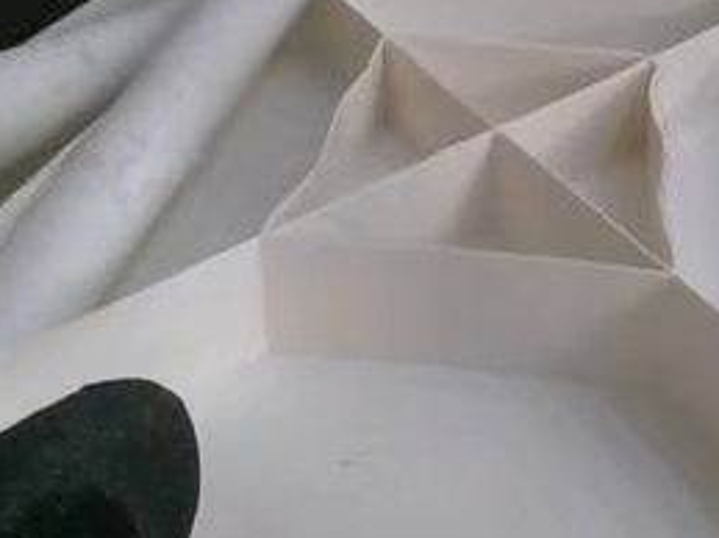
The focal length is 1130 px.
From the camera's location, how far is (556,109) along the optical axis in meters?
0.337

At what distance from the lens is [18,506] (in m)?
0.076

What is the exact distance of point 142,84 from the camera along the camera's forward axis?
377mm

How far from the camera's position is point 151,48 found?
42.1 centimetres
